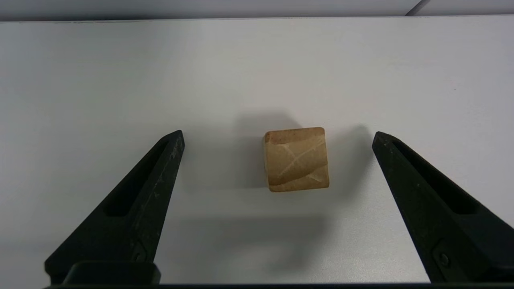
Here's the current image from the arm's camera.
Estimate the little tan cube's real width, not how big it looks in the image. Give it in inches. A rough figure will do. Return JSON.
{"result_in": 1}
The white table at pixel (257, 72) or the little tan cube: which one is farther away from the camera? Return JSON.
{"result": "white table"}
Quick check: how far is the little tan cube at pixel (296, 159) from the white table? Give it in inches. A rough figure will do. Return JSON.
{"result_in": 2}
